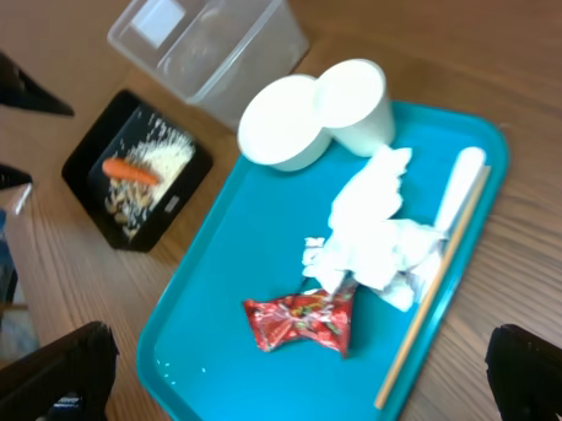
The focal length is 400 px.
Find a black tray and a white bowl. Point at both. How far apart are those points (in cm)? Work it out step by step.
Black tray: at (120, 130), depth ≈ 70.1 cm
White bowl: at (284, 139), depth ≈ 47.8 cm
Offset across the image ≈ 30.2 cm
Depth offset = 70.1 - 47.8 = 22.3 cm
Distance = √(offset across the image² + depth offset²) = √(30.2² + 22.3²) = 37.5 cm
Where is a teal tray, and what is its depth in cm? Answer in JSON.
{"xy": [215, 379], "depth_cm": 42.8}
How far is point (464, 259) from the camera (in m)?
0.341
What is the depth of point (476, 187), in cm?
36.7
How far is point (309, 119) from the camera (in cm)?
47.8
